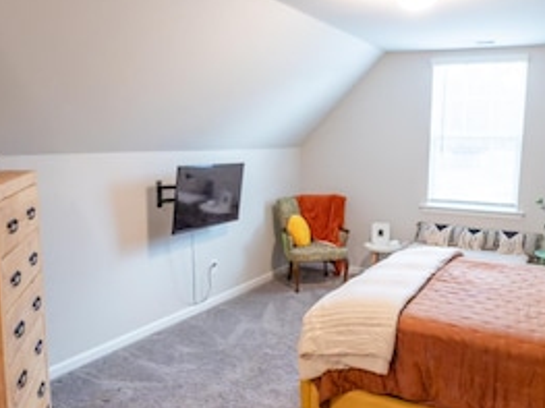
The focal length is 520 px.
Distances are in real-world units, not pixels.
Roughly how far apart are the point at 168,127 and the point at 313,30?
1344mm

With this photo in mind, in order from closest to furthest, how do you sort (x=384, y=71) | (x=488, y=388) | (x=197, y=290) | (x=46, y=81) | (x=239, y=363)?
(x=488, y=388), (x=46, y=81), (x=239, y=363), (x=197, y=290), (x=384, y=71)

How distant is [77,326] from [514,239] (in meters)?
3.95

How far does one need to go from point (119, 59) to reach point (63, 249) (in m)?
1.26

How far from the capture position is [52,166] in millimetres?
3395

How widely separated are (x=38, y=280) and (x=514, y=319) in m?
2.37

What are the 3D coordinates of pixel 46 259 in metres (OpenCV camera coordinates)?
(-1.35, 0.35, 3.35)

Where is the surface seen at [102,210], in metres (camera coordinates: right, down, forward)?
(-1.13, 0.05, 3.72)

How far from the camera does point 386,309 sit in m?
2.54

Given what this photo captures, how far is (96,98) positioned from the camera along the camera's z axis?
10.5ft

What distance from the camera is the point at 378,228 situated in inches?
221

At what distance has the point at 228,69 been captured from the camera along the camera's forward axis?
3.79 metres

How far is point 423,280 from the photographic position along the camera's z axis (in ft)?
9.91

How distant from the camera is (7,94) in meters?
2.80

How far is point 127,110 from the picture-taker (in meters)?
3.48

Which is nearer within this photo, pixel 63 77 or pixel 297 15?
pixel 63 77

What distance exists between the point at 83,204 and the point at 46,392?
1242mm

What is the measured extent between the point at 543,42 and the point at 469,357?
3.62 meters

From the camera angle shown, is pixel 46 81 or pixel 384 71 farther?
pixel 384 71

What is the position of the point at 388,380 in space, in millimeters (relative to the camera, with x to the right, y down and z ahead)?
(580, 861, 2482)

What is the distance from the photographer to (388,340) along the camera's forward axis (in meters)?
2.44

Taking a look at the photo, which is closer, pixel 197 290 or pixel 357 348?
pixel 357 348

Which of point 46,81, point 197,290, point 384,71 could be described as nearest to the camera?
point 46,81
